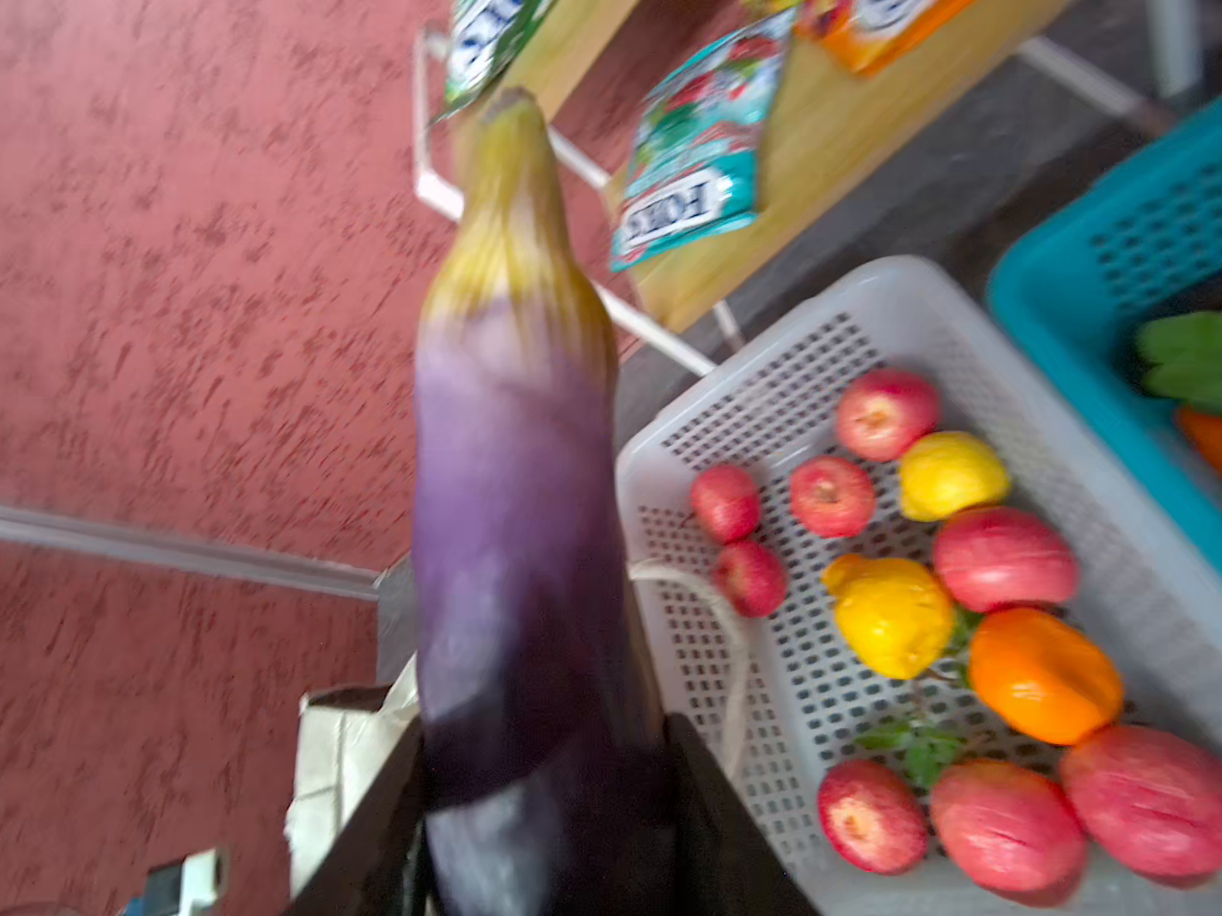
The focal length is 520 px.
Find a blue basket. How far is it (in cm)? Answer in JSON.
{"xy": [1110, 272], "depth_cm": 28.2}
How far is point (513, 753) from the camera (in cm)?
6.8
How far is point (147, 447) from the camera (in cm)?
67.0
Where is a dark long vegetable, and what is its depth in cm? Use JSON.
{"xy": [547, 766], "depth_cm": 6.7}
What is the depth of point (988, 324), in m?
0.282
